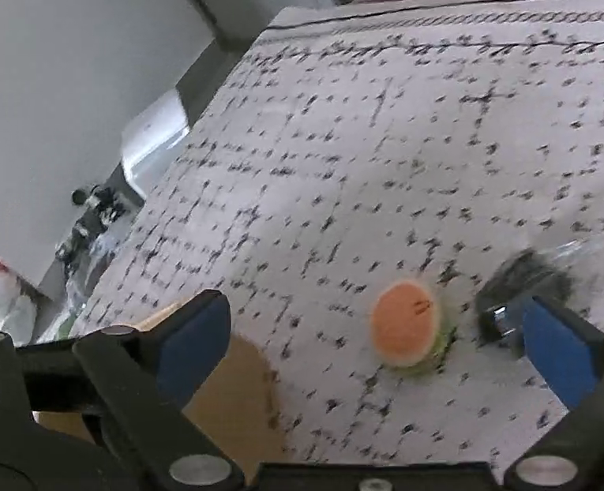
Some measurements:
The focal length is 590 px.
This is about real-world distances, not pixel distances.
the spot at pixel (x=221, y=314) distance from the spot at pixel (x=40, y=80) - 146 cm.
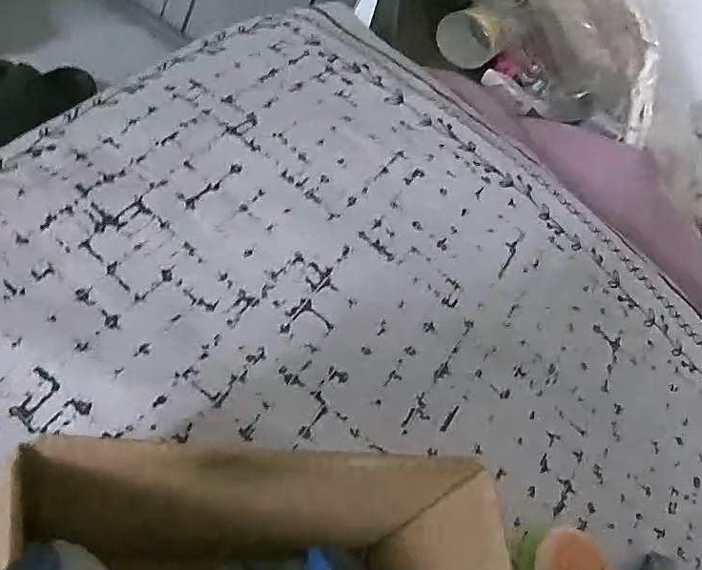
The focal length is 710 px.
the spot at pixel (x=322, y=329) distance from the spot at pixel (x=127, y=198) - 12 cm.
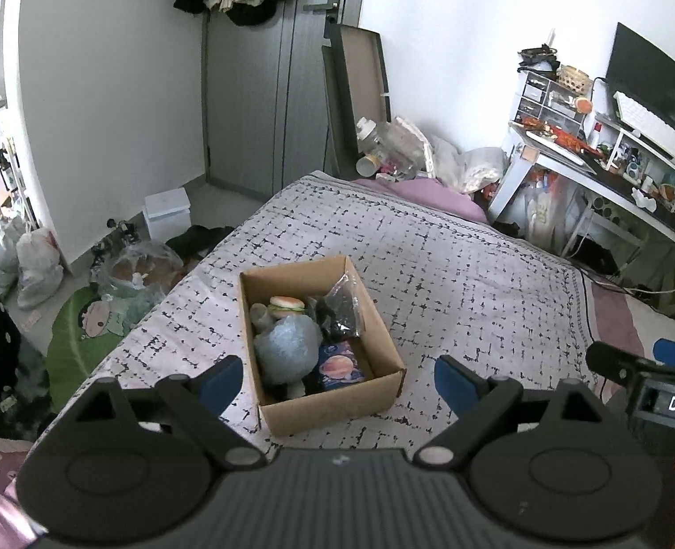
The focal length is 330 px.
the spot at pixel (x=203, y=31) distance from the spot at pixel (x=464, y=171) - 138 cm.
